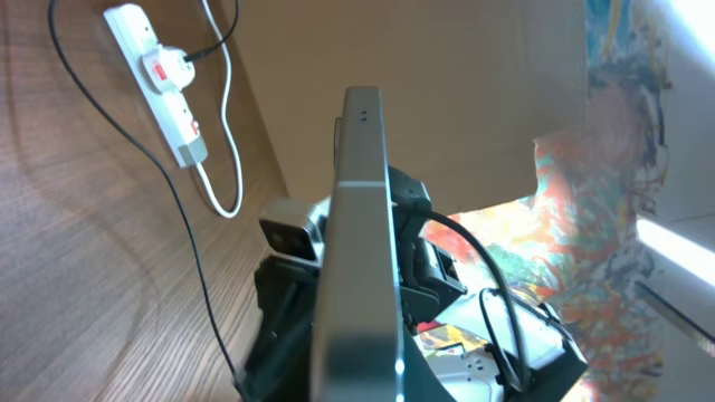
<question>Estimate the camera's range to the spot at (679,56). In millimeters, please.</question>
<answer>About 2344 mm from the camera.</answer>
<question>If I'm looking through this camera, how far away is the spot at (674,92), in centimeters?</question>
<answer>Around 243.0 cm.</answer>
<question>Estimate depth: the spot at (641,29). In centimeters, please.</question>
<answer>Estimated at 227.9 cm.</answer>
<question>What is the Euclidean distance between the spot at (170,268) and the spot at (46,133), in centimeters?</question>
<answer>~18.7 cm</answer>
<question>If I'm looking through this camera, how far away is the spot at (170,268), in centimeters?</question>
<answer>Depth: 42.5 cm.</answer>
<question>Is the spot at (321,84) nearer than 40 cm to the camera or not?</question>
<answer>Nope.</answer>
